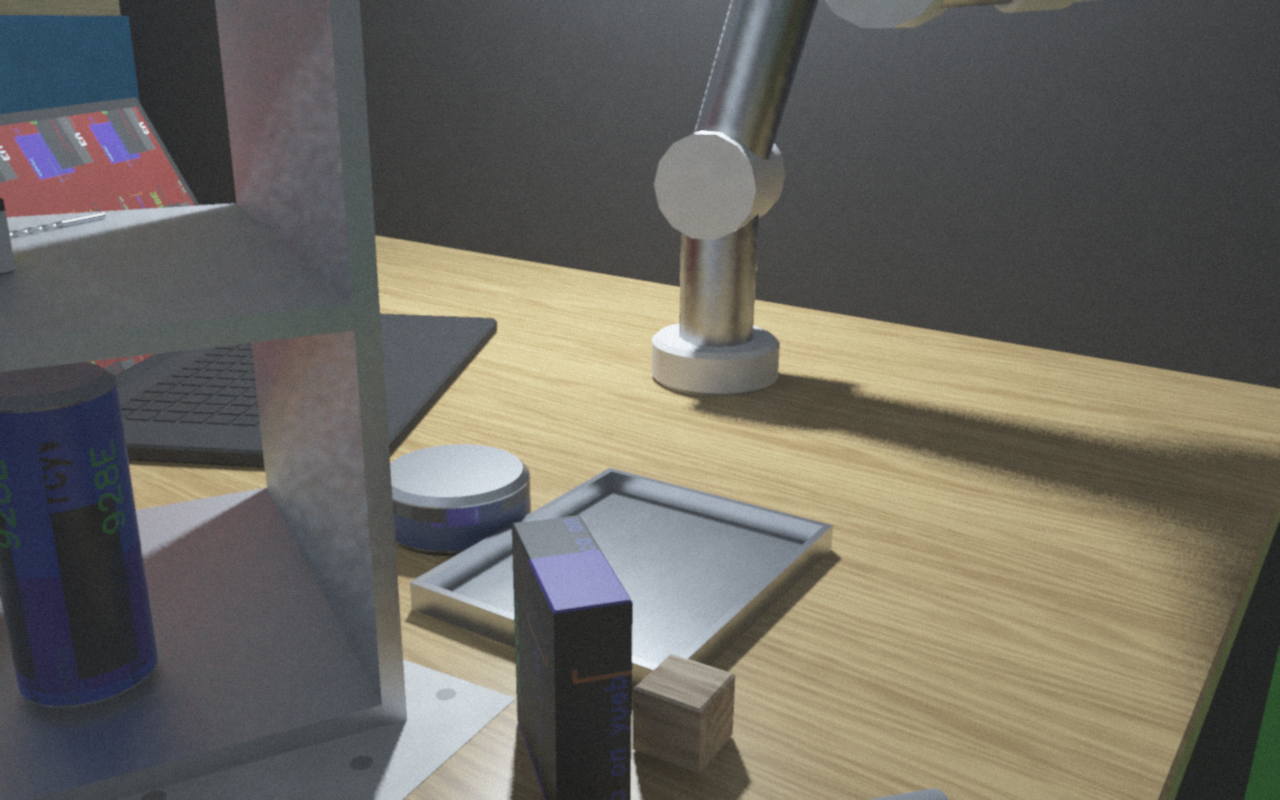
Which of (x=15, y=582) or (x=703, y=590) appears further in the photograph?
(x=703, y=590)

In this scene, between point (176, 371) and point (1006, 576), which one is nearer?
point (1006, 576)

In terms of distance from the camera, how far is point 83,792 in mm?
407

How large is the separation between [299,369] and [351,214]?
142 mm

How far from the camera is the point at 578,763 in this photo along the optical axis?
1.282 ft

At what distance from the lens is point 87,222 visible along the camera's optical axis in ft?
1.79

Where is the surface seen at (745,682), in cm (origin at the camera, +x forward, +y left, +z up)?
(49.2, -4.7, -12.5)

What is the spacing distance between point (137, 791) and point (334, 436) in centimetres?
15.2

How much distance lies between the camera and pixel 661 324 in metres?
1.06

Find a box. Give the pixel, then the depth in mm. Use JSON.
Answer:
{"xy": [572, 661], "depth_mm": 377}

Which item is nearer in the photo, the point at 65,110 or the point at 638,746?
the point at 638,746

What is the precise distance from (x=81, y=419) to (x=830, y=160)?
0.80 meters

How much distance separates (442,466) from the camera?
631 millimetres

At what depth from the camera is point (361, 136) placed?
1.259 ft

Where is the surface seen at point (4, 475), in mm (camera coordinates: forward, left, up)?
(411, 235, -28)

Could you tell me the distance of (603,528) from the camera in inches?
24.84

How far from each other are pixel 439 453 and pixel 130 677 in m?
0.23

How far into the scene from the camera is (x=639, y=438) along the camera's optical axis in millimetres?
775
